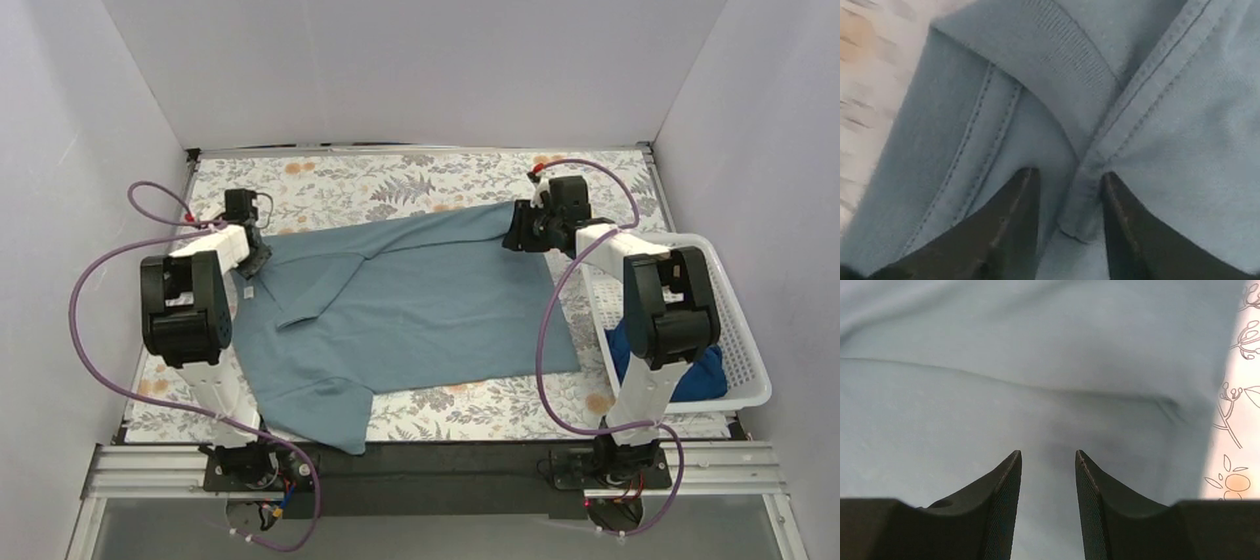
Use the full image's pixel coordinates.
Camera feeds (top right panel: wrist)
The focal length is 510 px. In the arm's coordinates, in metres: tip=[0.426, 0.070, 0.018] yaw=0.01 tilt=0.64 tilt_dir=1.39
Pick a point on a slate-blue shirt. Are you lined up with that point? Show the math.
Slate-blue shirt: at (1211, 93)
Spot straight below the gripper: (1065, 179)
Offset right in the picture ≈ 0.043 m
Offset up in the picture ≈ 0.027 m
Picture right, in the arm's axes = (cos(yaw), sin(yaw)) = (cos(0.01), sin(0.01)) = (1.000, 0.010)
Picture up, in the arm's axes = (-sin(yaw), cos(yaw)) = (-0.010, 1.000)
Move = offset right × picture right + offset up × picture up = 0.043 × (1.000, 0.010) + 0.027 × (-0.010, 1.000) = (0.043, 0.027) m
New position = tip + move = (0.426, 0.070) + (0.043, 0.027) = (0.469, 0.097) m
Distance to move = √(0.043² + 0.027²) = 0.051 m
Lined up (within 0.02 m)? 0.051 ≥ 0.02, so no
